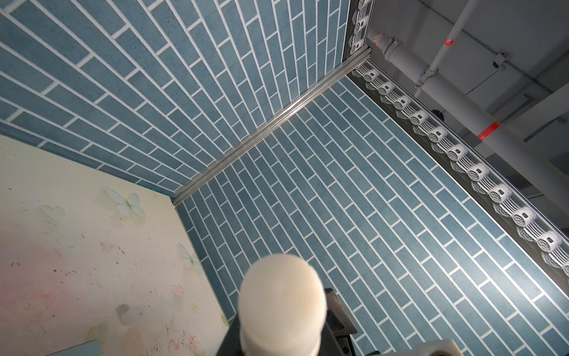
Of the surface at (168,235) and the surface at (225,266), the more remote from the camera is the surface at (225,266).
Measured from the camera, the surface at (277,238) is 0.709 metres away.
Of the surface at (492,36) and the surface at (293,156), the more distant from the viewpoint is the surface at (492,36).
Along the viewing axis, the surface at (399,236) lies beyond the surface at (163,275) by 0.160 metres.
In the real scene, the surface at (225,266) and the surface at (492,36) are separated by 3.104 metres, point to point.
